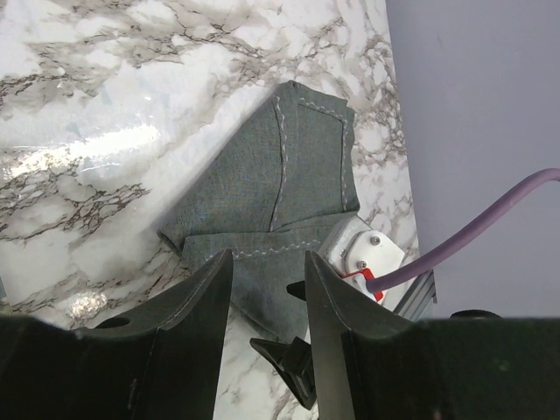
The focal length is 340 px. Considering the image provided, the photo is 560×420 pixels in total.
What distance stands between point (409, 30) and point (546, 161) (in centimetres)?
34.4

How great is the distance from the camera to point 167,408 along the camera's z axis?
0.232ft

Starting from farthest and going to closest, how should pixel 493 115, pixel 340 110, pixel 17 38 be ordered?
pixel 493 115 > pixel 340 110 > pixel 17 38

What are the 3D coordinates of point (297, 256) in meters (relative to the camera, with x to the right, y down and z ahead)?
(0.019, 0.053, 0.429)

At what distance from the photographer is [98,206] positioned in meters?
0.26

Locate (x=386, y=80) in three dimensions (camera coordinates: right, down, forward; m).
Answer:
(0.191, -0.246, 0.626)

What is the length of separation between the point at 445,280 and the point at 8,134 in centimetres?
83.0

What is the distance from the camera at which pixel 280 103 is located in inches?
14.98

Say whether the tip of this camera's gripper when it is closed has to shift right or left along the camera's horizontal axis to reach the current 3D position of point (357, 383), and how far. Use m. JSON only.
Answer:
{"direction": "right", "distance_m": 0.019}

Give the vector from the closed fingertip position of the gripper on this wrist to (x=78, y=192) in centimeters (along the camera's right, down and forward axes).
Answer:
(-14.1, -3.5, 9.5)

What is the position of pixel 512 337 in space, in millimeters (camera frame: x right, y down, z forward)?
(22, 12, 32)

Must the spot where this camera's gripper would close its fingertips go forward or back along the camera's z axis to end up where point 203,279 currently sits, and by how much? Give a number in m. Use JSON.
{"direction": "back", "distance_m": 0.043}

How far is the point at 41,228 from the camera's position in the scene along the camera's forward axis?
0.23 metres

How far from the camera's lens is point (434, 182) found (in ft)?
2.37

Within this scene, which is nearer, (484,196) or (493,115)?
(493,115)

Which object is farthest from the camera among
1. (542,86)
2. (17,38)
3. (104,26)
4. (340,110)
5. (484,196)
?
(484,196)

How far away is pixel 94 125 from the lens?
25.3cm

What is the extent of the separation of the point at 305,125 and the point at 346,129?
0.396ft

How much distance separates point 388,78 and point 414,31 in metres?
0.11

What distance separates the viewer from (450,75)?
63.4cm

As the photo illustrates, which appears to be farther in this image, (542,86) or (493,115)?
(493,115)

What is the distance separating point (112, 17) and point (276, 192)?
8.84 inches

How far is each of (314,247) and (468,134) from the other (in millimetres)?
419

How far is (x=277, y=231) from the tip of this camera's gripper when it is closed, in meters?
0.25

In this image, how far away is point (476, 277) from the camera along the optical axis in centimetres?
74.7

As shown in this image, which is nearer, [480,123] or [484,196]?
[480,123]

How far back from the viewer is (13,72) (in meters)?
0.22
